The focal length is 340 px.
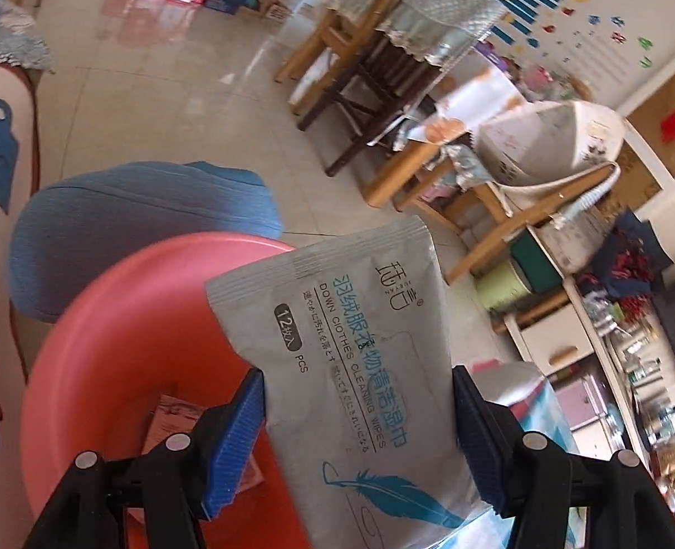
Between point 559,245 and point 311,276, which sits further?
point 559,245

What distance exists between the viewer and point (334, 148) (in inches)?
61.01

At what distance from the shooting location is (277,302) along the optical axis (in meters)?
0.113

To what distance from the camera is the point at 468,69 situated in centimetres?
97.9

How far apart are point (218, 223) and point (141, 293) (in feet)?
0.380

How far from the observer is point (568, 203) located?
1.083m

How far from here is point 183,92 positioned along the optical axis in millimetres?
1128

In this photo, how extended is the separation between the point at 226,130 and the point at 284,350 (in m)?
1.252

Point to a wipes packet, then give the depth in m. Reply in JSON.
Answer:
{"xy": [357, 386], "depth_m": 0.105}

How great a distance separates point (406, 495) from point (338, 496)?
0.074 ft

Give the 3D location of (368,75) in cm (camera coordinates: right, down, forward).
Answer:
(11.4, -78.6, 118.3)

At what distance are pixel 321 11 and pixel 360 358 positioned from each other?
1.910m

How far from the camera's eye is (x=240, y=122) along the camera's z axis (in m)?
1.231

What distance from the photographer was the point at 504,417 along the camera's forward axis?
0.081 meters

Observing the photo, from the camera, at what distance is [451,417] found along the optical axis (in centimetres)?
10.0

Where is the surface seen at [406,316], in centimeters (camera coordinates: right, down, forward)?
(2.4, 1.4, 11.4)

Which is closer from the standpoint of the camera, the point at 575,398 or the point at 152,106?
the point at 152,106

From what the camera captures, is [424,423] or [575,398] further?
[575,398]

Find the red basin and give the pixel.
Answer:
(101,369)
